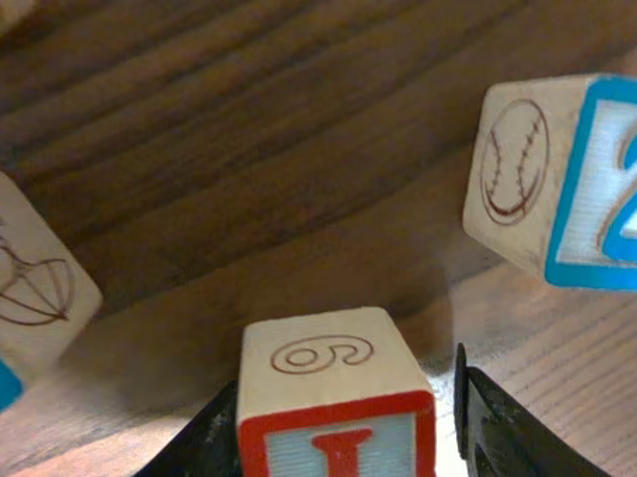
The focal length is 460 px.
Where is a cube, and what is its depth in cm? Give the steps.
Pixel: (612, 154)
Opposite edges: (592, 287), (627, 79)
Apparent size = √((627 − 592)² + (287 − 79)²) = 211 px
Physical size ≈ 2.9 cm
Depth = focal length × physical size / apparent size = 460 × 2.9 / 211 = 6.3 cm
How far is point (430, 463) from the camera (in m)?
0.08
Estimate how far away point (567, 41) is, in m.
0.09
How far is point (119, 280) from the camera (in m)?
0.09
